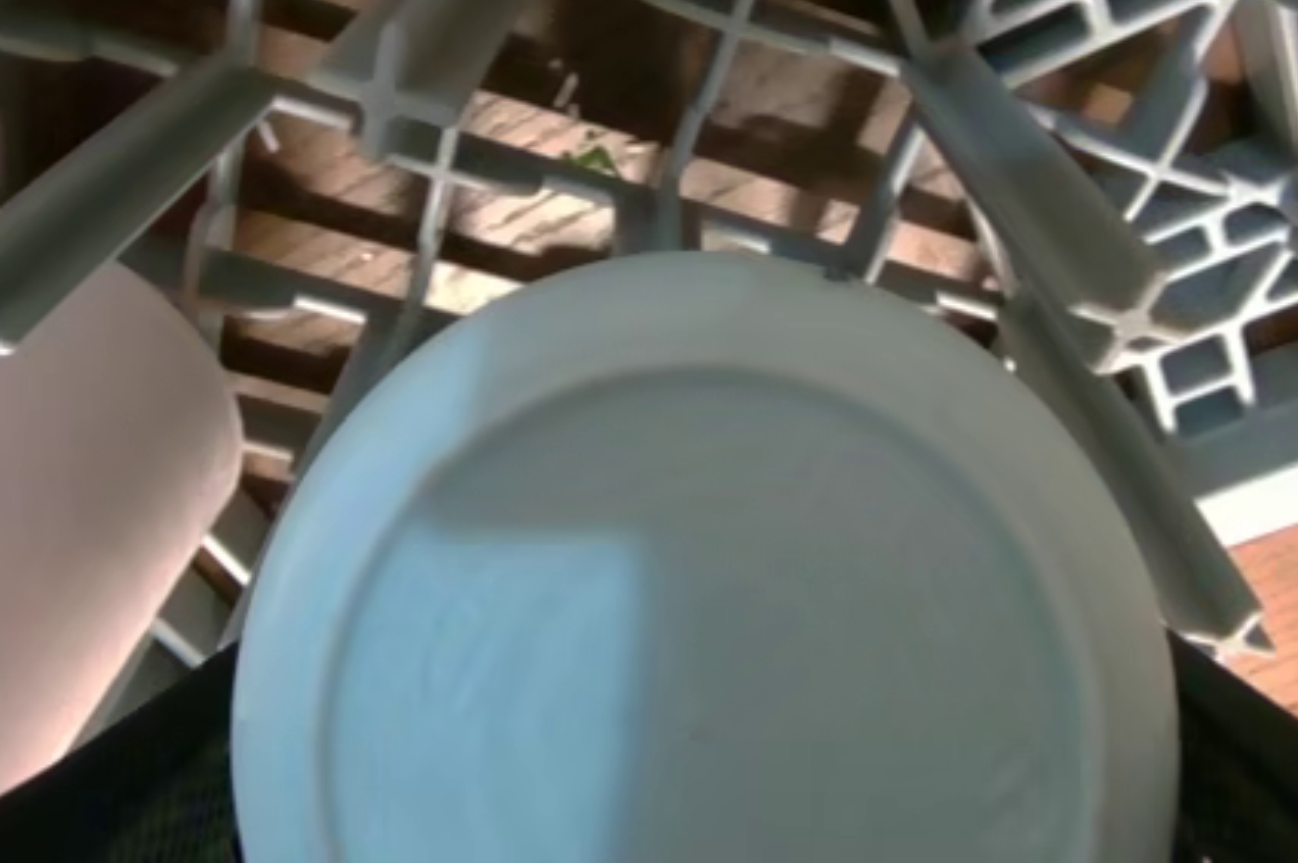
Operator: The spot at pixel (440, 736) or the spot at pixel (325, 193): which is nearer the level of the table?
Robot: The spot at pixel (325, 193) is lower.
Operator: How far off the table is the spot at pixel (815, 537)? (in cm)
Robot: It's 12.3 cm up.
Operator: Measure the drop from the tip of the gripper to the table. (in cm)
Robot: The drop is 11.2 cm.
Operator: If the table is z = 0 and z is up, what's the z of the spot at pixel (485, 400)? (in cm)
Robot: Its height is 11.5 cm.
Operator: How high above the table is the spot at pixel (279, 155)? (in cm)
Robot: Its height is 0.0 cm.
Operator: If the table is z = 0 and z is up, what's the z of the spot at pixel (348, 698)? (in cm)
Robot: Its height is 13.0 cm.
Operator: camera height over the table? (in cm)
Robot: The camera is at 17.4 cm.
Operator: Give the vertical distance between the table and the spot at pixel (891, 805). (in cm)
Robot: Its height is 13.5 cm.
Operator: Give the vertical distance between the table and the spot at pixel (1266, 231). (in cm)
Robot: Its height is 1.8 cm.
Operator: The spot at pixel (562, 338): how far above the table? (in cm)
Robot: Its height is 11.2 cm.
